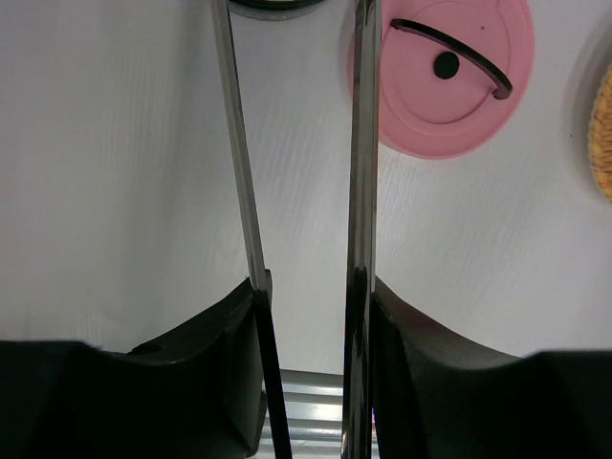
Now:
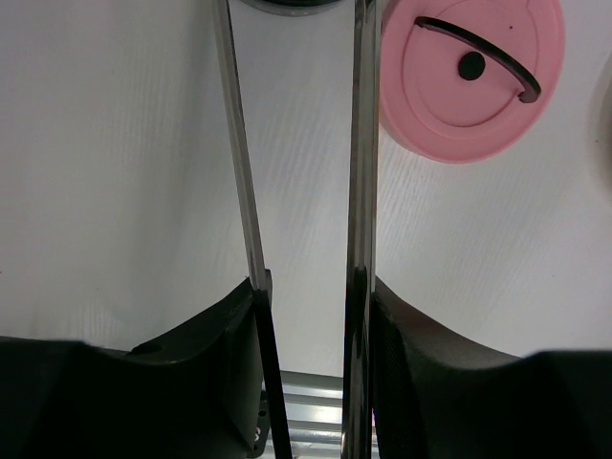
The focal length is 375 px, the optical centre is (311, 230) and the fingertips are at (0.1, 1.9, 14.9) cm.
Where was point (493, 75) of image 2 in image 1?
[467, 73]
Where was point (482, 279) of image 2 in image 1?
[467, 273]
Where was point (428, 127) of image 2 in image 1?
[408, 125]
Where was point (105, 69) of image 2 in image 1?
[93, 73]
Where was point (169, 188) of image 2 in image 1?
[160, 191]
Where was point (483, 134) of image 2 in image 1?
[461, 130]
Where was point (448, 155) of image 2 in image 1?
[428, 151]
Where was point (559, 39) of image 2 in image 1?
[528, 39]
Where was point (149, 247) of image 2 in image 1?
[140, 248]
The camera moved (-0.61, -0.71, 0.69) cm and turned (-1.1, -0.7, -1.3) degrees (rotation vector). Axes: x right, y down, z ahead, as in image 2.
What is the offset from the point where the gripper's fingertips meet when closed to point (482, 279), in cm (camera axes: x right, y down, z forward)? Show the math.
Match in image 1: (467, 273)
Lens distortion: small
With the camera's turn undone = (467, 273) rotated by (1.1, 0.7, 1.3) degrees = (471, 270)
Shift in x = 471 − 482 = -11 px
Pixels from centre = 471 − 311 = 160 px
Depth = (focal length × move right − pixels from centre × move ahead) / shift = (375 × (-0.61) − 160 × 0.69) / (-11) = (-228.75 − 110.4) / (-11) = -339.15 / (-11) = 30.8 cm
Right of the camera ≈ 14.2 cm
Down from the camera ≈ 4.1 cm
Offset = (right, down, depth) − fingertips = (14.2, 4.1, 30.8) − (0.1, 1.9, 14.9) = (14.1, 2.2, 15.9) cm
Between the fingers? no
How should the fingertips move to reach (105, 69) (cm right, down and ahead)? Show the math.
Match in image 1: (93, 73)
Lens distortion: small
With the camera's turn undone = (93, 73) rotated by (1.1, 0.7, 1.3) degrees = (101, 61)
Shift in y = 61 − 69 = -8 px, too small to triangulate
Estimated depth ≈ 21.7 cm
Right of the camera ≈ -12.1 cm
Down from the camera ≈ -9.4 cm
Offset = (right, down, depth) − fingertips = (-12.1, -9.4, 21.7) − (0.1, 1.9, 14.9) = (-12.2, -11.3, 6.8) cm
Between the fingers? no
